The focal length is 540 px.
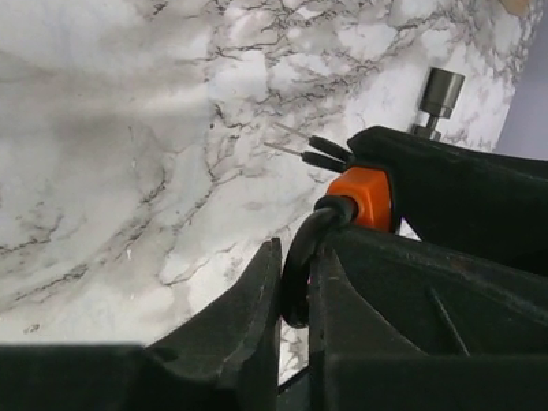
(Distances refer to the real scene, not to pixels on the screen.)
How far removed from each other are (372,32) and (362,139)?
0.608ft

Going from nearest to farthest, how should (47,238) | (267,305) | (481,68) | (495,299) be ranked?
(267,305) < (495,299) < (47,238) < (481,68)

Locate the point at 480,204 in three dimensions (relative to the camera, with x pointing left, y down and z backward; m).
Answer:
(-0.078, -0.001, -0.195)

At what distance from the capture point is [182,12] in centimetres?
22.8

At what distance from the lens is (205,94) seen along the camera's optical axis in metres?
0.26

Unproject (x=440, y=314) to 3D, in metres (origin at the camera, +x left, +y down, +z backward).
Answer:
(-0.047, 0.031, -0.149)

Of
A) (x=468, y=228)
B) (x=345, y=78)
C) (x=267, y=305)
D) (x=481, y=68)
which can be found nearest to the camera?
(x=267, y=305)

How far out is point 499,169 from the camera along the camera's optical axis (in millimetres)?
188

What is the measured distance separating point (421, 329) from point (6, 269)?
0.16 meters

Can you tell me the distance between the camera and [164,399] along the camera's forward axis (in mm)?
36

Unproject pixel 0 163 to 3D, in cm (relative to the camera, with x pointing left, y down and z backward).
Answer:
(9.5, -1.5, -19.5)

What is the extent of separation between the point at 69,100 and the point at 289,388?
0.19m

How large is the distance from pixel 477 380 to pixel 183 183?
0.25m

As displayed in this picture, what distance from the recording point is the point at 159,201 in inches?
10.34

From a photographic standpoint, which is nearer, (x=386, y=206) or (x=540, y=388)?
(x=540, y=388)

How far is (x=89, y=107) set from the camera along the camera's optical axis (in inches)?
8.37

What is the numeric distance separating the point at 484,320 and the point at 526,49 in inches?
25.58

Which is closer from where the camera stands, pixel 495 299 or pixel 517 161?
pixel 495 299

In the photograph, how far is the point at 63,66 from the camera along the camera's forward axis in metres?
0.20

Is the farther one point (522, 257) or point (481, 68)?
point (481, 68)

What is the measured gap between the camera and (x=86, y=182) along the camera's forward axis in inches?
8.90

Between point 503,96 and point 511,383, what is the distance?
2.368ft

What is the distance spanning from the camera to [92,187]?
0.23 metres
